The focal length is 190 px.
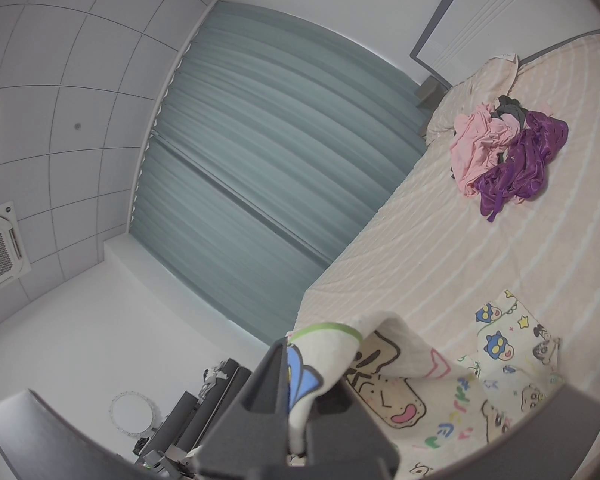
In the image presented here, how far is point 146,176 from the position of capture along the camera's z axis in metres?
1.97

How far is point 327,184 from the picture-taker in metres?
1.59

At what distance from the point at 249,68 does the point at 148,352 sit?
3.27m

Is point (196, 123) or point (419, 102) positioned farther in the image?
point (196, 123)

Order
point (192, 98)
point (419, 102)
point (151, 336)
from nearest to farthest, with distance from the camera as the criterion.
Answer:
point (419, 102), point (192, 98), point (151, 336)

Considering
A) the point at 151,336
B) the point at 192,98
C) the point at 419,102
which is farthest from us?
the point at 151,336

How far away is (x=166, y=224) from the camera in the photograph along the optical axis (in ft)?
6.96

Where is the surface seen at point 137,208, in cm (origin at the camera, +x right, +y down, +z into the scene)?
(-229.2, -45.0, 218.5)

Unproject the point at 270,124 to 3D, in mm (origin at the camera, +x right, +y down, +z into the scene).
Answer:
(-248, -993, 1505)

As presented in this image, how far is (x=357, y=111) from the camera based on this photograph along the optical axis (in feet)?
4.39

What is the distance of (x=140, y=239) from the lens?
2.37 meters

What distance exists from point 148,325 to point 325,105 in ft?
10.38

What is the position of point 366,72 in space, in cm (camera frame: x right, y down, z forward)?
(55.9, -135.1, 122.1)

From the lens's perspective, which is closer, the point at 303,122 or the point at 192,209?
the point at 303,122

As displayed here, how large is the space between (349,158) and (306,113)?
518mm

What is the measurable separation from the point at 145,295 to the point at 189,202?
1421mm

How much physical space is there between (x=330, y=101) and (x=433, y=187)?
1121 millimetres

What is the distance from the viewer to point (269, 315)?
7.275 feet

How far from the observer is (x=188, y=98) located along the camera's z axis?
1534 millimetres

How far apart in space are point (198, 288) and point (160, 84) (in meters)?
2.56

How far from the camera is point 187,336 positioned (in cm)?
210.2

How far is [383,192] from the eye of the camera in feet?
4.96
